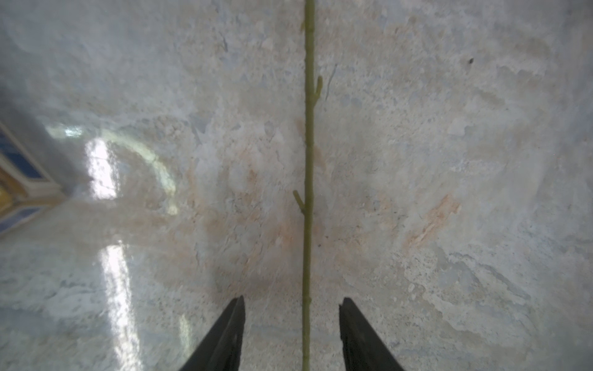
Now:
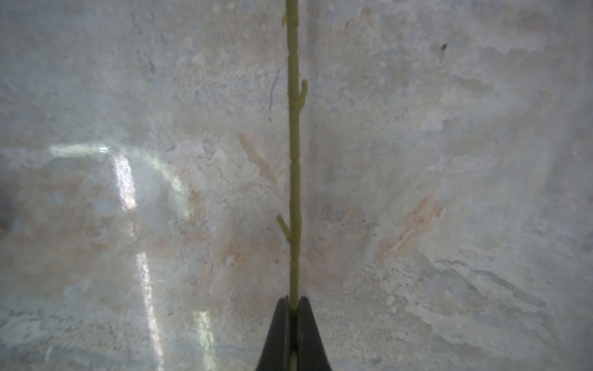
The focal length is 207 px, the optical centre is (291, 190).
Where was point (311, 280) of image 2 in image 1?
[347, 265]
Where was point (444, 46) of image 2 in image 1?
[470, 61]
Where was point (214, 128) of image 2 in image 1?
[276, 112]
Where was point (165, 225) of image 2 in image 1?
[223, 203]
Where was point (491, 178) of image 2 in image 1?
[498, 182]
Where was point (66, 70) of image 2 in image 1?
[144, 38]
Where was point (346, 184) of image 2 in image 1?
[384, 177]
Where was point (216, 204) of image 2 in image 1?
[271, 186]
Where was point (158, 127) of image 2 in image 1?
[225, 105]
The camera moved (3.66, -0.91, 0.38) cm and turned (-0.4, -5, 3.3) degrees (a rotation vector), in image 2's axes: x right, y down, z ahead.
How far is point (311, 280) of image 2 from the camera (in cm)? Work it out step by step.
Match in image 1: (347, 265)
Lens distortion: small
Corrected for the turn = (347, 265) rotated by (0.4, 5, -3.3) degrees = (371, 262)
Parallax in x = 371 - 311 = 60 px
Pixels from centre = 371 - 291 = 80 px
Depth = (focal length * move right - pixels from centre * move ahead) / parallax = (207 * 3.66 - 80 * 0.38) / 60 = (757.62 - 30.4) / 60 = 727.22 / 60 = 12.1 cm
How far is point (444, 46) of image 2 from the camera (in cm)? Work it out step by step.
Match in image 1: (470, 61)
Lens distortion: small, but non-square pixels can throw off triangulation
Estimated depth: about 12.7 cm
